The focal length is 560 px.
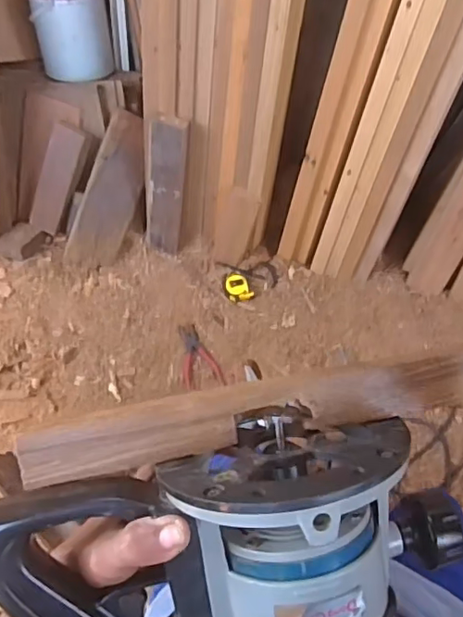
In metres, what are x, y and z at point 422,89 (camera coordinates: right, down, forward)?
(0.352, -0.397, 1.024)

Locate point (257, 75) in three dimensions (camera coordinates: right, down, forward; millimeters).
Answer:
(55, -444, 1102)

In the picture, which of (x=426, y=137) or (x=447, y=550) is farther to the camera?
(x=426, y=137)

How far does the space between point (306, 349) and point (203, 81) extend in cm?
63.5

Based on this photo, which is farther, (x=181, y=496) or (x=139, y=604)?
(x=139, y=604)

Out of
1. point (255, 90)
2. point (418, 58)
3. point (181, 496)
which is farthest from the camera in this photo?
point (255, 90)

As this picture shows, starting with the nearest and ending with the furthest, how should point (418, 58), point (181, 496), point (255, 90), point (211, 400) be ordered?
point (181, 496) < point (211, 400) < point (418, 58) < point (255, 90)

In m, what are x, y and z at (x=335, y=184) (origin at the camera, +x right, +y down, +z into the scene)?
(0.236, -0.272, 1.251)

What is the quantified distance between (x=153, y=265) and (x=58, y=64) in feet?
1.688

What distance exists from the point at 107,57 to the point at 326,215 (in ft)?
2.196

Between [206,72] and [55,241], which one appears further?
[55,241]

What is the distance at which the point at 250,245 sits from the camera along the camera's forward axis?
4.604 feet

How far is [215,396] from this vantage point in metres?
0.339

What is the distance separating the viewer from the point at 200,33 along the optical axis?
110.1 cm

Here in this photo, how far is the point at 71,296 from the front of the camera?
1407 mm

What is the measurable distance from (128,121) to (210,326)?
0.520 m

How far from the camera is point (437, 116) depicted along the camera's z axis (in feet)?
3.442

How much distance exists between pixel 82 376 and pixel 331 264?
2.174 ft

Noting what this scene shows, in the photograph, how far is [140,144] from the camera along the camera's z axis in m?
1.374

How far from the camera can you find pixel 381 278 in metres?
1.387

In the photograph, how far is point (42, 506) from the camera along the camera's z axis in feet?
1.057

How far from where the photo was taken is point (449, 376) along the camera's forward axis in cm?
35.0

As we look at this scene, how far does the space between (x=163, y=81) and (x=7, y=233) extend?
22.05 inches
